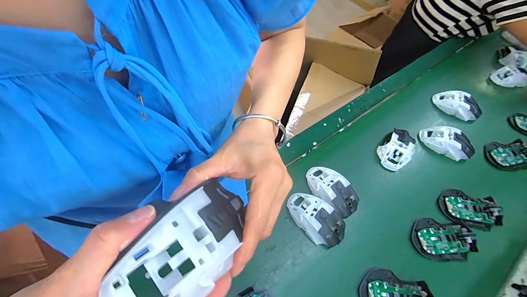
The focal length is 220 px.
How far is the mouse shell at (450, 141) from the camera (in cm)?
52.5
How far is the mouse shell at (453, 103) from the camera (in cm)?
58.7
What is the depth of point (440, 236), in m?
0.404
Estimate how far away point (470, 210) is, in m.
0.436
